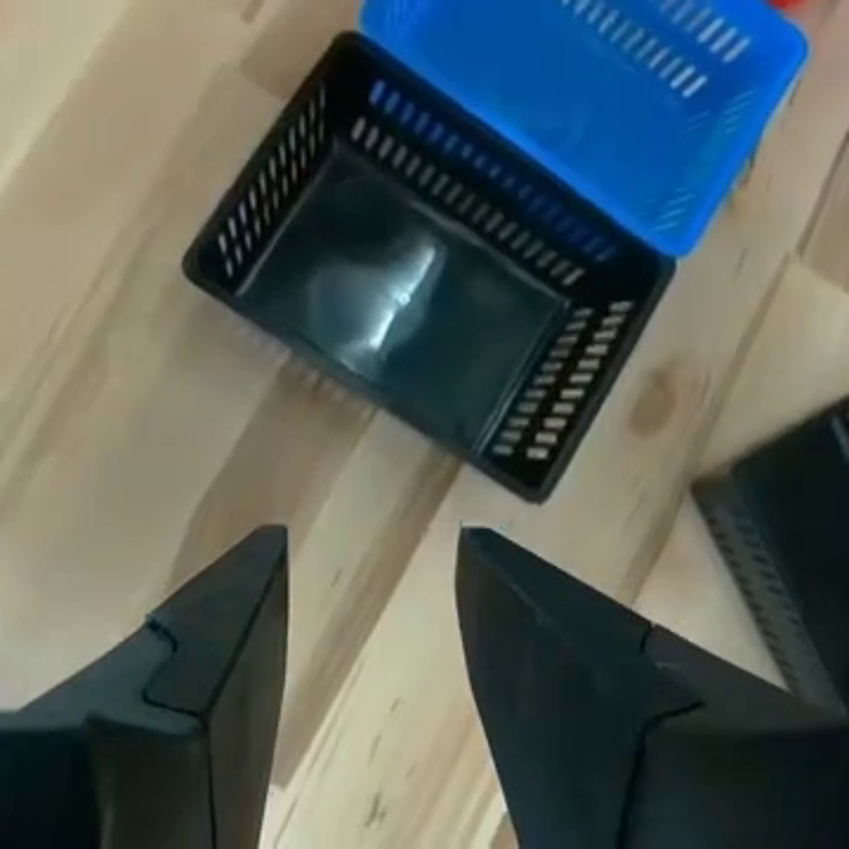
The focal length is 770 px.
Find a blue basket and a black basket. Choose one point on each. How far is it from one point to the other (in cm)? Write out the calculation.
Blue basket: at (628, 86), depth ~ 35.5 cm
Black basket: at (397, 246), depth ~ 33.4 cm
Difference across the image ~ 13.7 cm
Depth difference = 35.5 - 33.4 = 2.1 cm
Total distance = sqrt(difference across the image**2 + depth difference**2) = sqrt(13.7**2 + 2.1**2) = 13.9 cm
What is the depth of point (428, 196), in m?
0.33
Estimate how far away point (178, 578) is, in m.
0.31
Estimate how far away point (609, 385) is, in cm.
28.3
